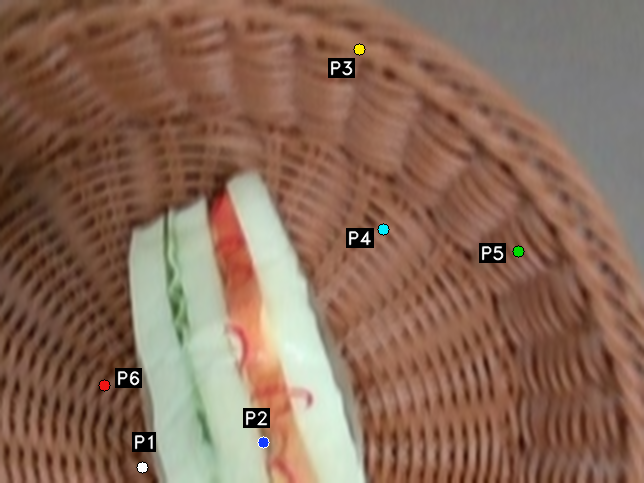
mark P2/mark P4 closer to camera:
mark P2
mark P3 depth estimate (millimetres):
271
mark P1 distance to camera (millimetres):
309
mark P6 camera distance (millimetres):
312
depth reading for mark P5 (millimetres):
290
